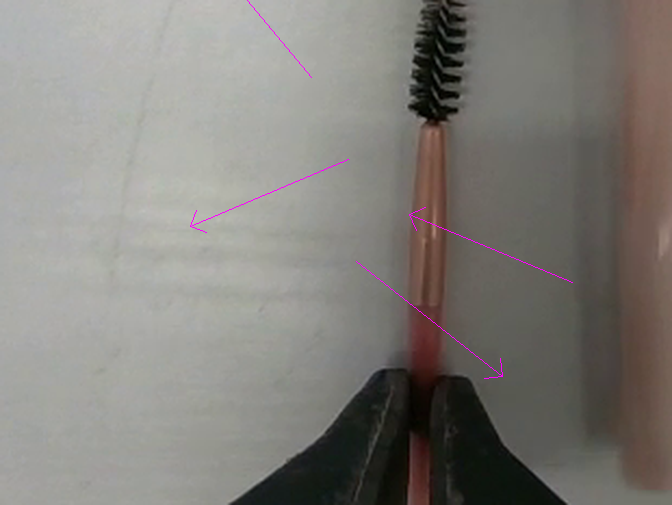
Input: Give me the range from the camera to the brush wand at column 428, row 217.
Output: 0.134 m
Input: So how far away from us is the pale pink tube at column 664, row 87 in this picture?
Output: 0.120 m
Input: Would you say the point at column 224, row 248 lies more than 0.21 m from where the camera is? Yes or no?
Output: no
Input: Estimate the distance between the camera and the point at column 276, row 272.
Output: 0.142 m
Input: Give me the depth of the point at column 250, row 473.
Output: 0.157 m
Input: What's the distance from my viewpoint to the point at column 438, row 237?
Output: 0.135 m
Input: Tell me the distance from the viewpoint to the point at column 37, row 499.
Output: 0.165 m
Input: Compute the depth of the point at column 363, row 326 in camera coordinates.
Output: 0.144 m
